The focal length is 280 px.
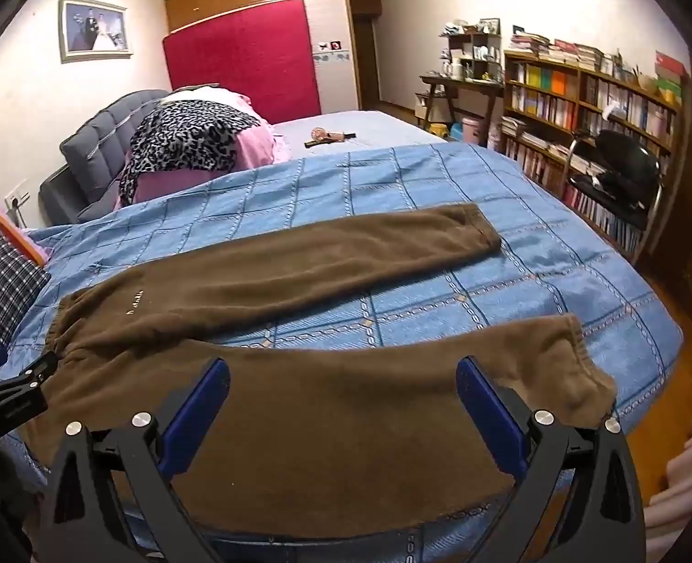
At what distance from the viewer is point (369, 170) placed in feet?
2.265

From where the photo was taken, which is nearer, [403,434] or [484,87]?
[403,434]

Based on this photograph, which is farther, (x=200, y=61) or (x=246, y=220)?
(x=200, y=61)

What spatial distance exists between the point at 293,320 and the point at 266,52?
3.628m

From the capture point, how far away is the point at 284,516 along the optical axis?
18.4 centimetres

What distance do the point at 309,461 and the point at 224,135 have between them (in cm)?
121.5

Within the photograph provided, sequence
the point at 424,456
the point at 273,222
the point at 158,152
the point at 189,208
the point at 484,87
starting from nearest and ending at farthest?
the point at 424,456
the point at 273,222
the point at 189,208
the point at 158,152
the point at 484,87

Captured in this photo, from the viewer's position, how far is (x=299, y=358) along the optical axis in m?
0.307

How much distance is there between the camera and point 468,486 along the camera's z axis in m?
0.184

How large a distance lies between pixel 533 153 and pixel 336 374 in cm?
255.1

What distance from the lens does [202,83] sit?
2.544 metres

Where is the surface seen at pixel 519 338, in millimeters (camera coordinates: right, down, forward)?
(194, 63, 266)

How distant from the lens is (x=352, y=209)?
0.583m

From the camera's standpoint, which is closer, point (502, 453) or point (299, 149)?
point (502, 453)

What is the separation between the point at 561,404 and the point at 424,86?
4.531 m

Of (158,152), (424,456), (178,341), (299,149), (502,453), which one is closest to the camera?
(502,453)

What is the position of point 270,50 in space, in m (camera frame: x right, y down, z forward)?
(-0.898, -2.804, 2.459)

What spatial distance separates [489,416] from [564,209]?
59.0cm

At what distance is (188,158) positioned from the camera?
3.273 feet

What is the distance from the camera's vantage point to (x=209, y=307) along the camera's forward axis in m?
0.392

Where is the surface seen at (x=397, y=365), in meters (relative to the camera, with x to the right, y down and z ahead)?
(0.053, 0.086, 0.275)

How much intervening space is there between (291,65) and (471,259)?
11.627 ft

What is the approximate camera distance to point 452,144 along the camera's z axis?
73.5 centimetres
